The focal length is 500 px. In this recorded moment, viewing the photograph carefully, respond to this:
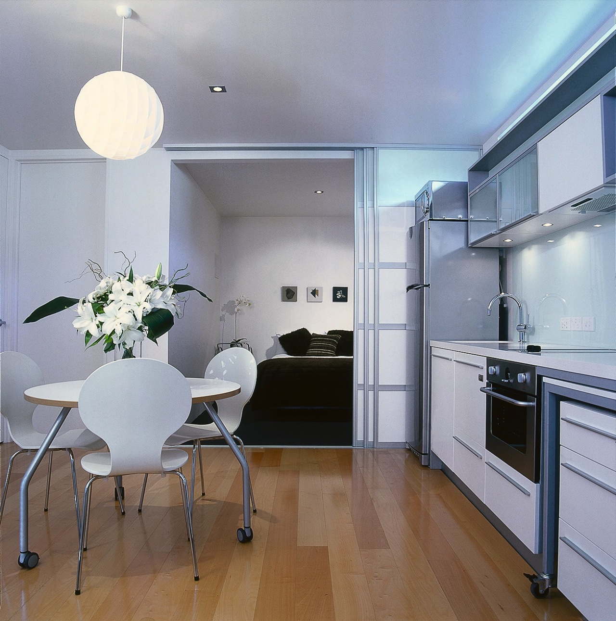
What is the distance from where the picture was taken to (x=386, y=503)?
2.94m

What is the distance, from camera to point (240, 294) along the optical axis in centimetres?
758

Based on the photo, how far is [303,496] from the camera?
121 inches

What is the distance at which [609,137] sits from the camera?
6.82ft

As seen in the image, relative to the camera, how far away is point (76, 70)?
311 centimetres

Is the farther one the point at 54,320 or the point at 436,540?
the point at 54,320

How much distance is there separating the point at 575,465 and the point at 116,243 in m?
3.84

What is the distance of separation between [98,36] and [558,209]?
8.53 feet

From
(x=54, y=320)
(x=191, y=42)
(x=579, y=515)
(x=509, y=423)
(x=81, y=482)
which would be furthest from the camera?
(x=54, y=320)

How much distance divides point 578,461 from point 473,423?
3.43ft

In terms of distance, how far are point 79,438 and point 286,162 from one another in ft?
9.62

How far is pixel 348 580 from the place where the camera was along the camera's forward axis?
6.69 feet

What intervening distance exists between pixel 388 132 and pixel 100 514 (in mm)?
3408

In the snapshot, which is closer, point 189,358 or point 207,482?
point 207,482

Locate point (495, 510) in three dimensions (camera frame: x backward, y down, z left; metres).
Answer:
(-2.41, 0.96, -0.90)

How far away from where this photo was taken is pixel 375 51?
285 cm

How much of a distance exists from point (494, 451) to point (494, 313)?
1658 millimetres

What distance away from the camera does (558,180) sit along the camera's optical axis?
97.7 inches

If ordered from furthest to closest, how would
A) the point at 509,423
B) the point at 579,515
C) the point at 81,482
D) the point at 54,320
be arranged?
the point at 54,320 → the point at 81,482 → the point at 509,423 → the point at 579,515

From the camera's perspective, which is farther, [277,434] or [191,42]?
[277,434]

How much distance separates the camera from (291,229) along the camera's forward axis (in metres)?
7.70

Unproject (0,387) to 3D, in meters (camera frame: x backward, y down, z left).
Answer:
(-2.57, 0.39, 1.57)

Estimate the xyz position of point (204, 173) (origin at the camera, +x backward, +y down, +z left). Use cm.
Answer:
(-546, -149, 112)
